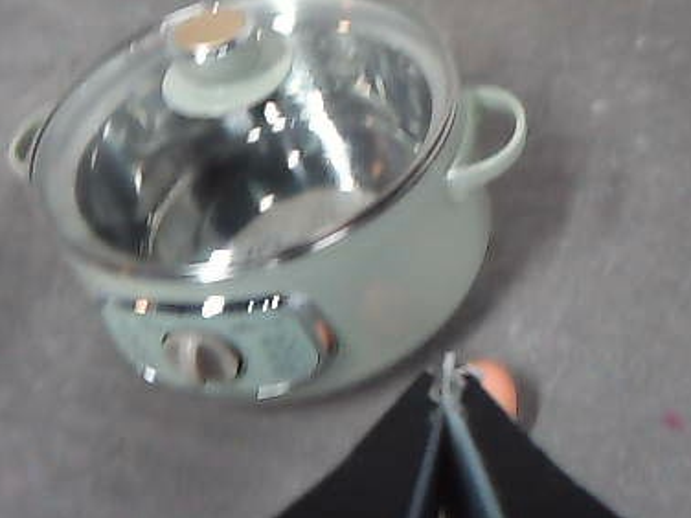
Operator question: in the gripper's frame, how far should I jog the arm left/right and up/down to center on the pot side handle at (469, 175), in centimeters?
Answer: right by 0.9 cm and down by 5.6 cm
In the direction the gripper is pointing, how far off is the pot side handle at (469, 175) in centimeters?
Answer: 29.3 cm
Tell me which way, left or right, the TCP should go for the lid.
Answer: left
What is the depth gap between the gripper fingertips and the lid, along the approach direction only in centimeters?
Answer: 40.8 cm
